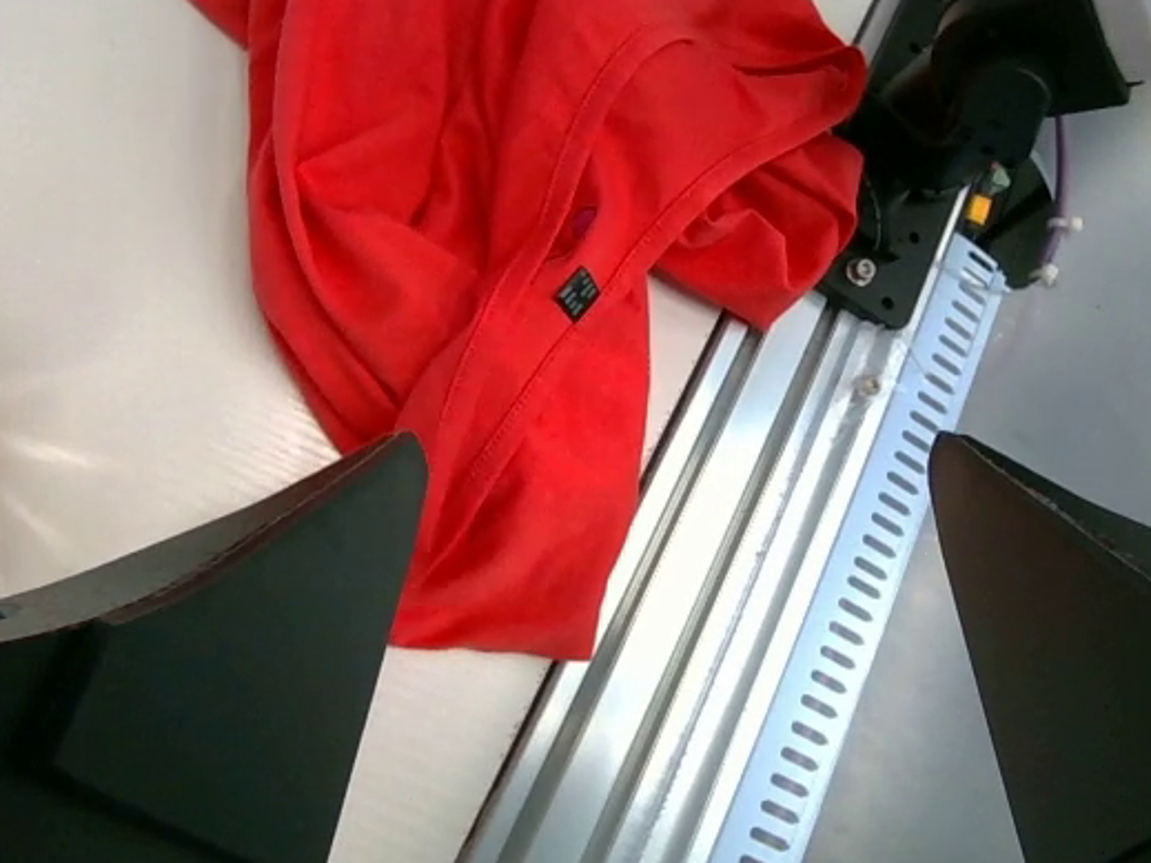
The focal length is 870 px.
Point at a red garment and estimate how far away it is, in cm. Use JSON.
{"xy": [533, 72], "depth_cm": 32.1}
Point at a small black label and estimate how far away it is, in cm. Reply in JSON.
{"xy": [577, 296], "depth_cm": 31.7}
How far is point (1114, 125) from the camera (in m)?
0.518
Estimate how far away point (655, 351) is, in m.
0.381
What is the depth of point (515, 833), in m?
0.319
